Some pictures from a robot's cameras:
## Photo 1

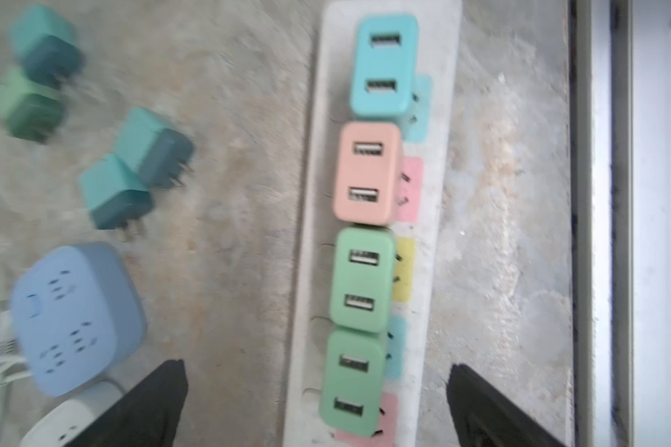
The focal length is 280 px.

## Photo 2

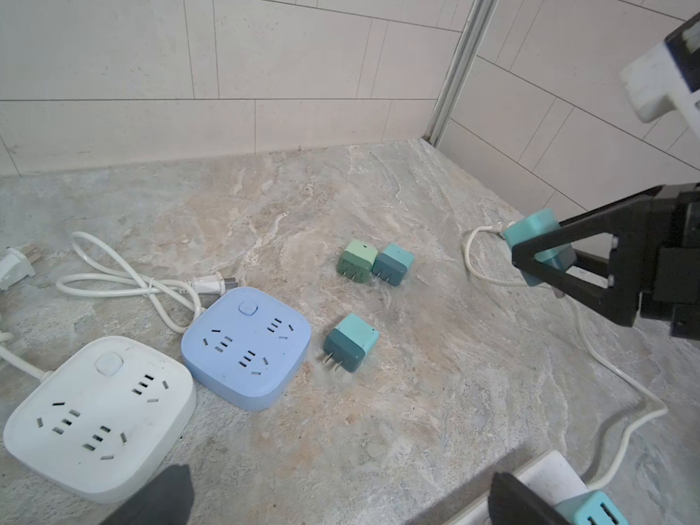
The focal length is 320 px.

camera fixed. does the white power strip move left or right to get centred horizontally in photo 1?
left
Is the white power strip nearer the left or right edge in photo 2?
left
